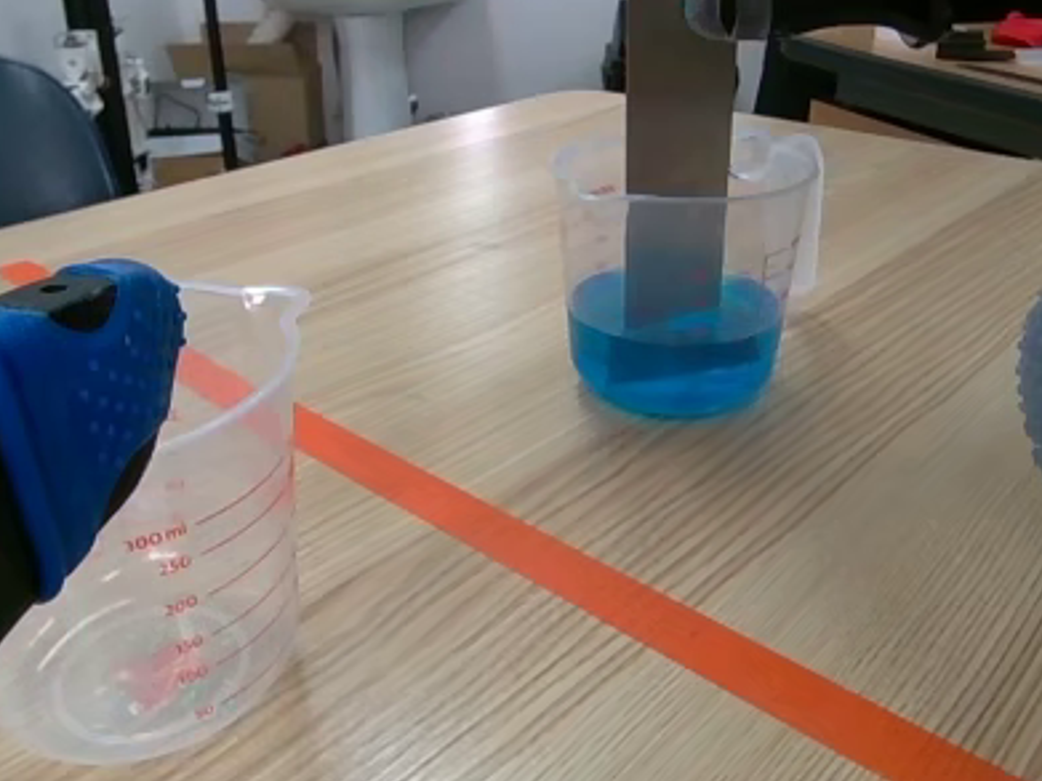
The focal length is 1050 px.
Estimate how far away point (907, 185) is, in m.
0.65
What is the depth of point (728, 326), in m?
0.35
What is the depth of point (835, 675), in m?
0.26
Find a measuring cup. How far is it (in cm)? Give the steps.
Location: (169, 633)
Endpoints: (85, 761), (298, 351)
Apparent span = √((298 − 85)² + (761 − 351)²) = 462 px
Real span ≈ 10.2 cm
Depth = focal length × real span ÷ apparent span = 1050 × 10.2 ÷ 462 = 23.2 cm
